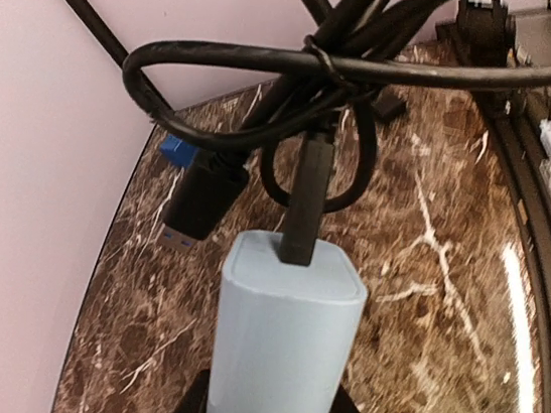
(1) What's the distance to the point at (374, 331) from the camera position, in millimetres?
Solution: Close to 354 mm.
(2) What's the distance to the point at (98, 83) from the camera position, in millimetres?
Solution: Close to 711 mm.
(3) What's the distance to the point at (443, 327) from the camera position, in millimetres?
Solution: Close to 322 mm.
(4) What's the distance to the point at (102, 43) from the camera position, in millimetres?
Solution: Close to 718 mm.
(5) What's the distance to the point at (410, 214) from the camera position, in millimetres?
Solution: Close to 415 mm.
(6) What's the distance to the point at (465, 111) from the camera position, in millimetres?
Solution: Close to 465 mm.
